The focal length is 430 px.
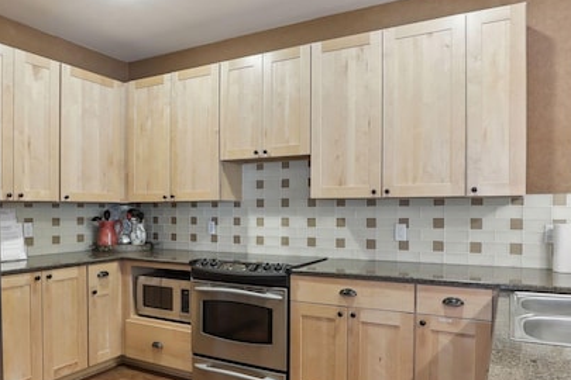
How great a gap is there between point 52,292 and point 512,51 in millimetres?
3189

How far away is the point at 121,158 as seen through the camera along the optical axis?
146 inches

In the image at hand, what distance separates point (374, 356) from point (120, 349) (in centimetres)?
206

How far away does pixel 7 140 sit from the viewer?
9.38ft

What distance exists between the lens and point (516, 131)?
2.34 metres

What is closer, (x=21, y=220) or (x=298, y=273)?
(x=298, y=273)

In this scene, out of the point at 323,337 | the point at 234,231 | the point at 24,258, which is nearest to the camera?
the point at 323,337

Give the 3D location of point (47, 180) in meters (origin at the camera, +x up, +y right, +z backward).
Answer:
(0.06, -1.70, -3.09)

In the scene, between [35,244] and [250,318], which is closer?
[250,318]

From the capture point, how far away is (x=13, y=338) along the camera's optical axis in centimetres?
263

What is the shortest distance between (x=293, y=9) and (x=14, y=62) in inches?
76.3

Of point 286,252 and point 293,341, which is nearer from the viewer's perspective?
point 293,341

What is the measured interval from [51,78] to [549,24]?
10.9 ft

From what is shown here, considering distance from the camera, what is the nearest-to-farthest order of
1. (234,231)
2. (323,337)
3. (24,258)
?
1. (323,337)
2. (24,258)
3. (234,231)

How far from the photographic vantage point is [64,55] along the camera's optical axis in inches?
143

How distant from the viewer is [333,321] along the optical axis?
2.53 meters

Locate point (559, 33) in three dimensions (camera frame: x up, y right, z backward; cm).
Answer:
(92, 161, -254)

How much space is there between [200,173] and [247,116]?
0.59 meters

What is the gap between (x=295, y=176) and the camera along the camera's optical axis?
130 inches

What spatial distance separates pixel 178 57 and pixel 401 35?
2127 mm

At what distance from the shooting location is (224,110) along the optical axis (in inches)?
128

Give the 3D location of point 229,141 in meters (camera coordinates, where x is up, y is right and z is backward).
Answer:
(0.36, -0.42, -3.23)

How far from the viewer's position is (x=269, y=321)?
2.70 m
